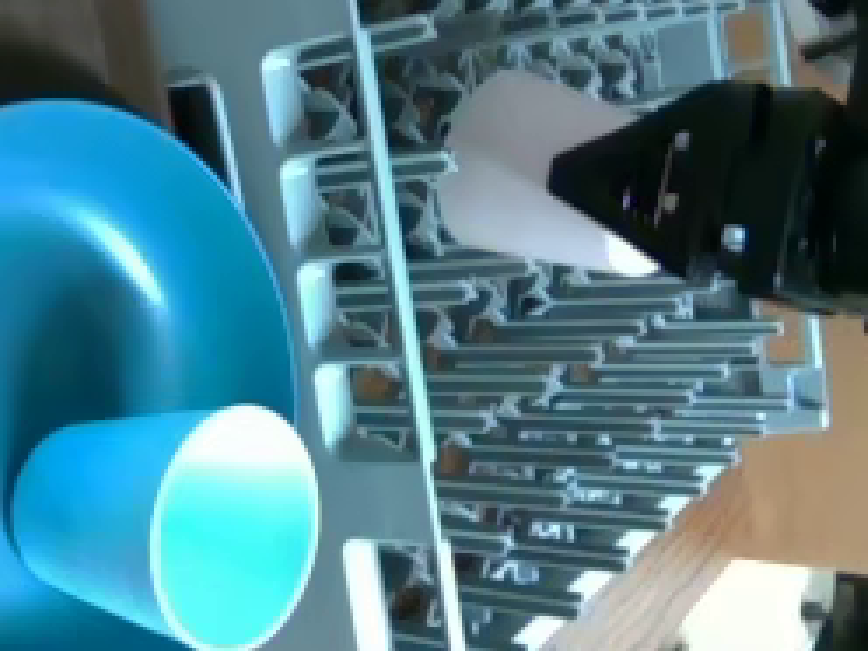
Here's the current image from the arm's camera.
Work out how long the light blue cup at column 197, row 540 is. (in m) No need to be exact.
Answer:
~0.10 metres
